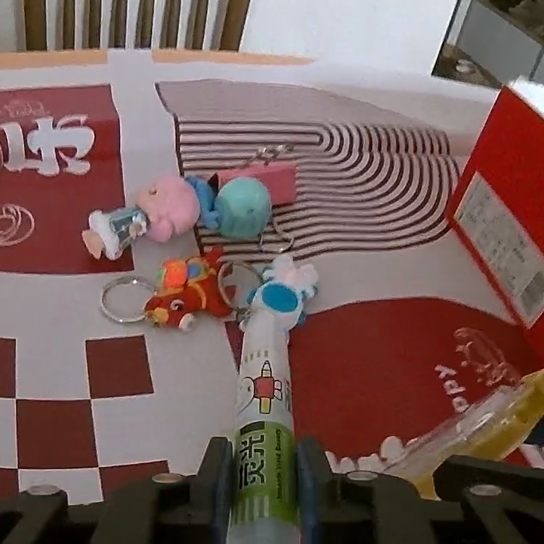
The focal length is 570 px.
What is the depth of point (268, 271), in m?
0.283
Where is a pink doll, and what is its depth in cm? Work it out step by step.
Pixel: (165, 208)
Edge pixels: (87, 246), (195, 195)
Apparent span = √((195 − 87)² + (246 − 195)²) = 119 px
Physical span ≈ 6.1 cm
Depth = focal length × physical span ÷ apparent span = 570 × 6.1 ÷ 119 = 29.2 cm
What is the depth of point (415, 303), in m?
0.300
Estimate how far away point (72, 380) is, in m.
0.231
